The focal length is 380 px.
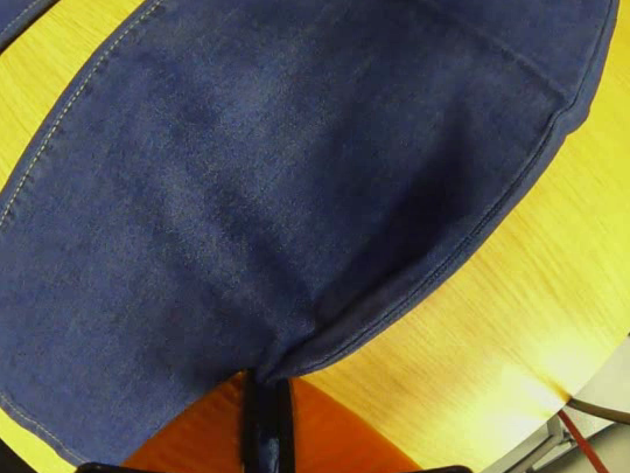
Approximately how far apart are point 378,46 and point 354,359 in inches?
4.85

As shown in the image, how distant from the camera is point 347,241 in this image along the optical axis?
11.9 centimetres

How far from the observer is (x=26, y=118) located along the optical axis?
11.9cm

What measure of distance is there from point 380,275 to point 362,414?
0.197ft

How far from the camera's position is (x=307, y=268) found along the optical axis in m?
0.119

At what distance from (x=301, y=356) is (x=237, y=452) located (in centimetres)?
4.6

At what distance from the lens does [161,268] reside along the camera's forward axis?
11.7 cm

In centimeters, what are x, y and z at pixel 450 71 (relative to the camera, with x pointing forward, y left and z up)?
(11.5, -5.0, 6.6)

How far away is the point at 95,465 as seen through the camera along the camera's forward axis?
0.058m

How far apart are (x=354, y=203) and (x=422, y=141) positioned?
33 mm

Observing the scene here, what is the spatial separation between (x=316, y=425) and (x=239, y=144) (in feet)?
0.332

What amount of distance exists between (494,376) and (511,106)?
11.3 cm

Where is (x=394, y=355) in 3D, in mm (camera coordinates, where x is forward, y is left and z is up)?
(121, -28, -46)

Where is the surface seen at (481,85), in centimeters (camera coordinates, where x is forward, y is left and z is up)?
(11.5, -6.1, 6.0)

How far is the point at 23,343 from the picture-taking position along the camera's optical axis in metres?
0.119

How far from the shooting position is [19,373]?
119 mm

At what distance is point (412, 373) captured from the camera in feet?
0.400

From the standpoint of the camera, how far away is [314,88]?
11.5 centimetres
